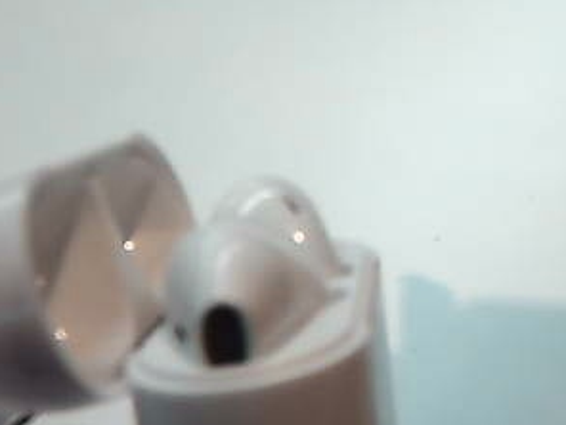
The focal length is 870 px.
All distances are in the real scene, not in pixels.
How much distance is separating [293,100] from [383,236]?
113 millimetres

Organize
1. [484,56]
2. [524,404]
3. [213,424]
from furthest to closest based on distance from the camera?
[484,56], [524,404], [213,424]

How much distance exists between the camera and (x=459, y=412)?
0.292 m

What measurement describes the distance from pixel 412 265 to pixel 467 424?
77 millimetres

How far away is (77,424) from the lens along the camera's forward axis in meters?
0.302

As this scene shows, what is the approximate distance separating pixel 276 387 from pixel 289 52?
0.427 m

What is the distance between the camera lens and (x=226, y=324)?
0.071 meters

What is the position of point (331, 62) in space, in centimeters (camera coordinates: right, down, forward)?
(2.6, -8.3, 47.4)

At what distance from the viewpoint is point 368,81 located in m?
0.456

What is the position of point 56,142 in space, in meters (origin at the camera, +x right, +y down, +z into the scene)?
(-0.105, -0.033, 0.424)

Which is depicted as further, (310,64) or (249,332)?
(310,64)

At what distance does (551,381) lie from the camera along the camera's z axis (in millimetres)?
298

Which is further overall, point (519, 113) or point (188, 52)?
point (188, 52)

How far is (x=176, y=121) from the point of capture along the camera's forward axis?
1.426 ft

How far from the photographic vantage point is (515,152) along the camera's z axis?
0.401 meters

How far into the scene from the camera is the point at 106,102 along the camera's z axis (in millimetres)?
450

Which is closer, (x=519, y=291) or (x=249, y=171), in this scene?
(x=519, y=291)

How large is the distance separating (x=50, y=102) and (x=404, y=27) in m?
0.199

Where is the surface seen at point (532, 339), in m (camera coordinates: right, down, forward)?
(0.091, 0.047, 0.313)

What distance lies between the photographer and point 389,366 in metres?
0.305

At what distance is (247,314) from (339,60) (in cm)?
41.4

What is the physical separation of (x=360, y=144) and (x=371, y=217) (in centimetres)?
5.4

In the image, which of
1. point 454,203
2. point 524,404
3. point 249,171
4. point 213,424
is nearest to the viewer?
point 213,424
